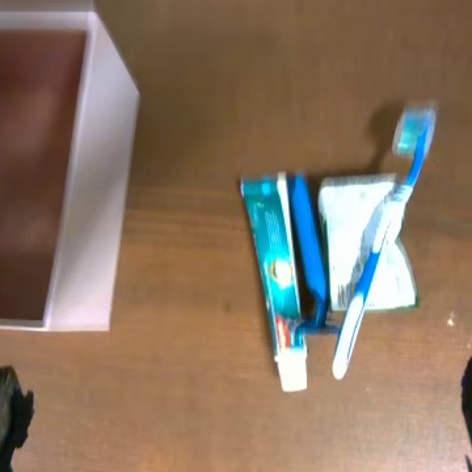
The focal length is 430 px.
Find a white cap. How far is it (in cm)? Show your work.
Location: (291, 355)
Opposite edges: (291, 349), (291, 391)
Apparent span = 391 - 349 = 42 px
Physical span ≈ 2.7 cm
Distance from the camera = focal length · physical span / apparent span = 430 · 2.7 / 42 = 27.6 cm
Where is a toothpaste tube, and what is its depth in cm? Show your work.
Location: (262, 190)
Opposite edges: (263, 178), (293, 391)
Apparent span = √((293 - 263)² + (391 - 178)²) = 215 px
Physical span ≈ 14.8 cm
Distance from the camera = focal length · physical span / apparent span = 430 · 14.8 / 215 = 29.6 cm
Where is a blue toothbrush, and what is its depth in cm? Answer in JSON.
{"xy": [414, 131], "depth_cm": 28.7}
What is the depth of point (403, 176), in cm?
31.4
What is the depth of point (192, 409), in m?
0.291
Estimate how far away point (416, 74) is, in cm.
33.2
